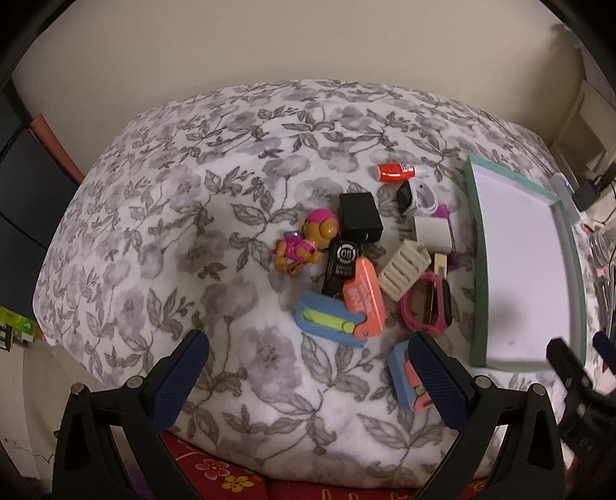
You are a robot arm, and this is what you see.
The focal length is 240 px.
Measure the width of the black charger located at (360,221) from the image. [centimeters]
4.3 cm
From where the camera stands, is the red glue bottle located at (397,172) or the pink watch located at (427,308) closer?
the pink watch
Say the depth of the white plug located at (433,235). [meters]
0.222 m
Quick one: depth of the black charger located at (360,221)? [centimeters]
23.3 cm
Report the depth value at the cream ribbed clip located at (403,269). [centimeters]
19.6 cm
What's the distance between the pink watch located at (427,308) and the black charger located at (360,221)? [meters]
0.113 m
